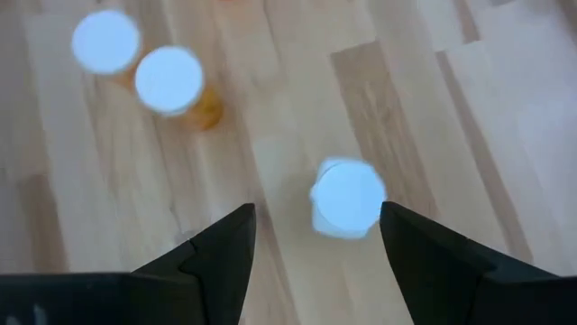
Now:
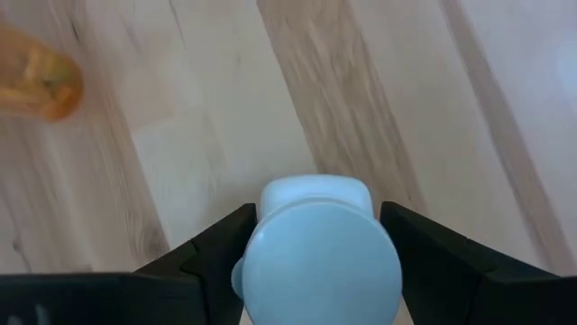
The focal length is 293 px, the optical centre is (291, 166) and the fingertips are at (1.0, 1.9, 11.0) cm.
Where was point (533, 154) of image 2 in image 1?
[499, 169]
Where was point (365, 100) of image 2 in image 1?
[397, 133]
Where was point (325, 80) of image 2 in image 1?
[373, 119]
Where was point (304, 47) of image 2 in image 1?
[361, 97]
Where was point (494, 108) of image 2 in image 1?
[474, 138]
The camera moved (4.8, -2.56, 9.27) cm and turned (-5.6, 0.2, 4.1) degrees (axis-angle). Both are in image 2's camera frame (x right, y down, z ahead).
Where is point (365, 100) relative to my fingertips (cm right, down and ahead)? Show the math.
In image 1: (397, 133)
Lens distortion: small
Corrected for the turn = (397, 133) rotated by (5.6, -0.2, -4.1) degrees = (394, 96)
Shift in x = 394 - 365 = 29 px
Pixels from centre = 394 - 291 = 103 px
Depth = (focal length · move right - pixels from centre · move ahead) / shift = (293 · 4.8 - 103 · 9.27) / 29 = (1406.4 - 954.81) / 29 = 451.59 / 29 = 15.6 cm
Right of the camera = (x - centre x) · depth / focal length = (365 - 291) · 15.6 / 293 = 3.9 cm
Down from the camera = (y - centre y) · depth / focal length = (100 - 166) · 15.6 / 293 = -3.5 cm
From the fingertips = (right, down, depth) - fingertips = (3.9, -3.5, 15.6) - (1.0, 1.9, 11.0) = (2.9, -5.4, 4.6) cm
Would the fingertips close on that exact spot? no
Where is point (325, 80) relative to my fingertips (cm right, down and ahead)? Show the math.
In image 1: (373, 119)
Lens distortion: small
Corrected for the turn = (373, 119) rotated by (5.6, -0.2, -4.1) degrees = (369, 83)
Shift in x = 369 - 325 = 44 px
Pixels from centre = 369 - 291 = 78 px
Depth = (focal length · move right - pixels from centre · move ahead) / shift = (293 · 4.8 - 78 · 9.27) / 44 = (1406.4 - 723.06) / 44 = 683.34 / 44 = 15.5 cm
Right of the camera = (x - centre x) · depth / focal length = (325 - 291) · 15.5 / 293 = 1.8 cm
Down from the camera = (y - centre y) · depth / focal length = (80 - 166) · 15.5 / 293 = -4.5 cm
From the fingertips = (right, down, depth) - fingertips = (1.8, -4.5, 15.5) - (1.0, 1.9, 11.0) = (0.8, -6.4, 4.5) cm
Would the fingertips close on that exact spot? no
